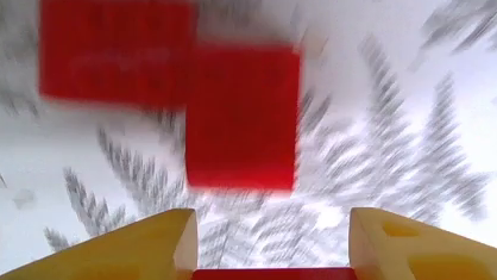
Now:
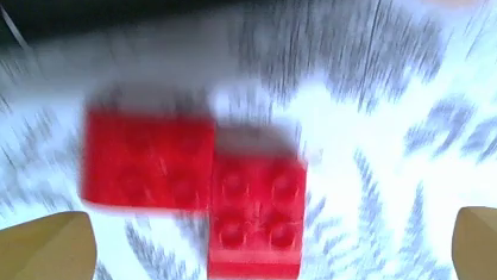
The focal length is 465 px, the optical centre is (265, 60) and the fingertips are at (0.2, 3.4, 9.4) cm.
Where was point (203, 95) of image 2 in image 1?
out of view
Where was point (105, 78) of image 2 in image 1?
out of view
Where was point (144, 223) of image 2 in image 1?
[118, 128]
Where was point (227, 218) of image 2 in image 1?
[209, 115]
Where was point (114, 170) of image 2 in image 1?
[76, 58]
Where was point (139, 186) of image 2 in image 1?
[106, 76]
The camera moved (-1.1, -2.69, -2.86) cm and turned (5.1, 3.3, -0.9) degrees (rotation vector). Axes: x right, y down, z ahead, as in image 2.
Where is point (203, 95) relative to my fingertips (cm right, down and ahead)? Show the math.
Same point in image 1: out of view, so can't triangulate
Depth ≈ 17.1 cm
Right of the camera = (x − centre x) × depth / focal length = (203 − 265) × 17.1 / 465 = -2.3 cm
Down from the camera = (y − centre y) × depth / focal length = (95 − 60) × 17.1 / 465 = 1.3 cm
From the fingertips = (right, down, depth) − fingertips = (-2.3, 1.3, 17.1) − (0.2, 3.4, 9.4) = (-2.5, -2.1, 7.7) cm
Would the fingertips close on that exact spot? no
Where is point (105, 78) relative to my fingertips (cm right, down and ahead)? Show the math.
Same point in image 1: out of view, so can't triangulate
Depth ≈ 16.9 cm
Right of the camera = (x − centre x) × depth / focal length = (105 − 265) × 16.9 / 465 = -5.8 cm
Down from the camera = (y − centre y) × depth / focal length = (78 − 60) × 16.9 / 465 = 0.7 cm
From the fingertips = (right, down, depth) − fingertips = (-5.8, 0.7, 16.9) − (0.2, 3.4, 9.4) = (-6.0, -2.7, 7.5) cm
Would the fingertips close on that exact spot? no
